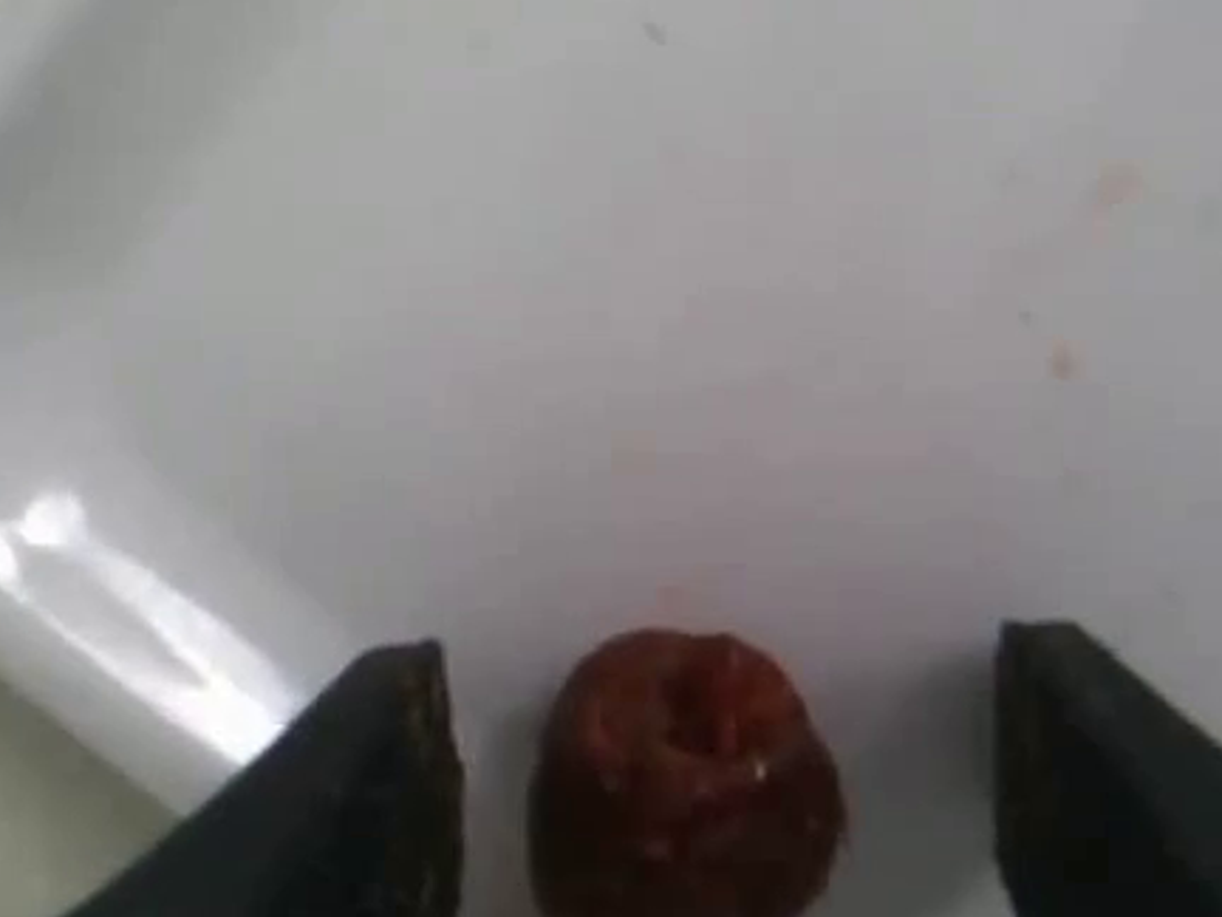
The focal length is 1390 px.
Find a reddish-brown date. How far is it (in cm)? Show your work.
Pixel: (685, 827)
Edge pixels: (543, 741), (828, 874)
Size in the image = √((828 - 543)² + (874 - 741)²) = 315 px
Real size ≈ 2.6 cm
Distance from the camera = focal length × real size / size in the image = 1390 × 2.6 / 315 = 11.5 cm
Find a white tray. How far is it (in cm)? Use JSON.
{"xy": [844, 205], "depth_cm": 12.2}
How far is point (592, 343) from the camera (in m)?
0.125
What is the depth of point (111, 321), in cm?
12.6
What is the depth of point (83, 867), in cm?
13.9
